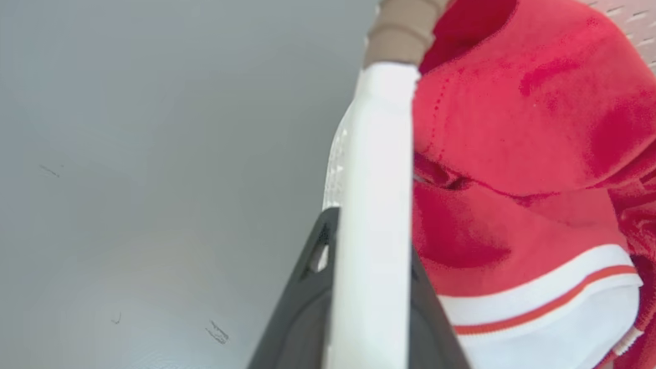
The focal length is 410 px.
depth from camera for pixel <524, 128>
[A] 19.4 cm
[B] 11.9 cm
[B]
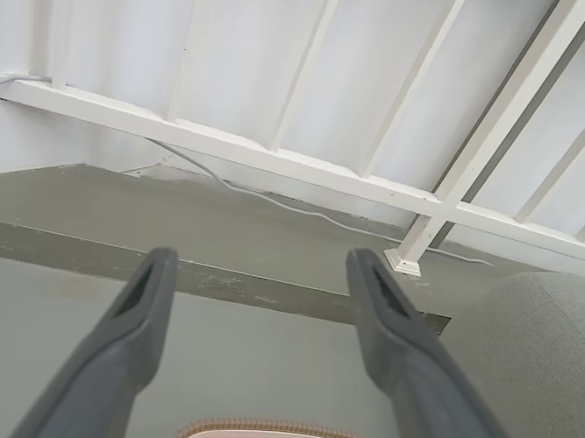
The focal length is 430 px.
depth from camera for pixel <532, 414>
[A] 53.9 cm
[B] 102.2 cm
[A]
